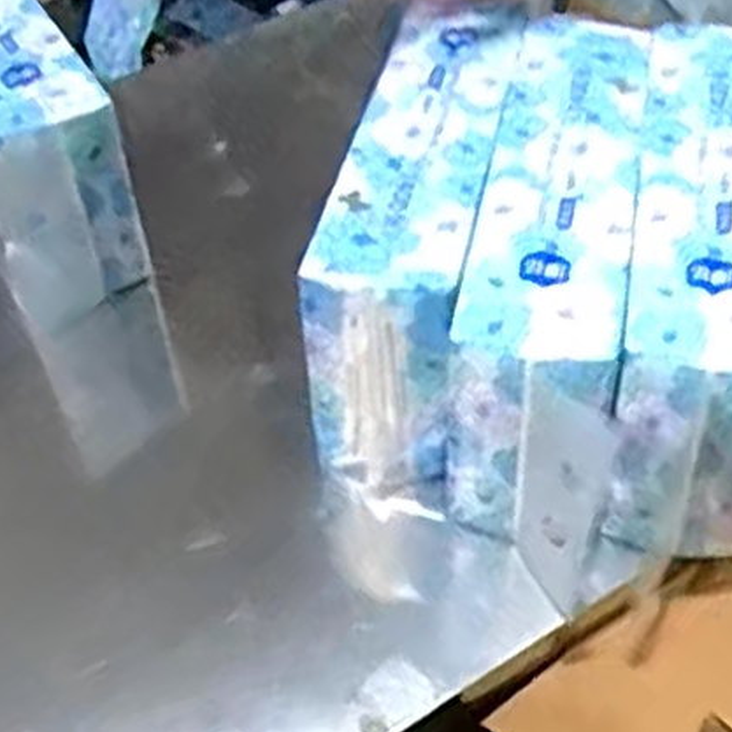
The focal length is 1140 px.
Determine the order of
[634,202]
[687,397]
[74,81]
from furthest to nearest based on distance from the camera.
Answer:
[74,81]
[634,202]
[687,397]

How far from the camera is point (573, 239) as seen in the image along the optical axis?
64.0 centimetres

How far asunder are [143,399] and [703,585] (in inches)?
19.59

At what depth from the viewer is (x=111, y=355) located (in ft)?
2.981

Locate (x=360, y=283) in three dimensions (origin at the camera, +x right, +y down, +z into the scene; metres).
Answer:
(-0.003, -0.045, 0.629)

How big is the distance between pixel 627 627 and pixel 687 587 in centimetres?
5.6

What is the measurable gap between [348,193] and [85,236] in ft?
0.747

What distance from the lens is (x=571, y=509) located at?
0.644 m

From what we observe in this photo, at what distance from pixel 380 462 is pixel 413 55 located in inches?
11.11

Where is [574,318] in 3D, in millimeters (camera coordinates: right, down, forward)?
(110, -25, 601)

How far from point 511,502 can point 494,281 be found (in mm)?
133

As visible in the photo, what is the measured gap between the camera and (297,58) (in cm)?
140.2

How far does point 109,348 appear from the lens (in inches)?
35.47

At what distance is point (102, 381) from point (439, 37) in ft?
1.255

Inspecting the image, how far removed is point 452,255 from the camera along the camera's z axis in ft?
2.094

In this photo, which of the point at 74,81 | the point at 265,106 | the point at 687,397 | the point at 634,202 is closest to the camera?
the point at 687,397

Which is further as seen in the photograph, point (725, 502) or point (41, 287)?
point (41, 287)

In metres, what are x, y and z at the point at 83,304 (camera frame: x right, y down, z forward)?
(-0.210, -0.046, 0.843)

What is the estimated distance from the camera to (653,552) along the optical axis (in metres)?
0.666

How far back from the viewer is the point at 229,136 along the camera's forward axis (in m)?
1.383

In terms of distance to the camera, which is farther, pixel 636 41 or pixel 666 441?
pixel 636 41

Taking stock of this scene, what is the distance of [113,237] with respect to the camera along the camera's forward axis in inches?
32.56

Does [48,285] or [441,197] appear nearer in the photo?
[441,197]
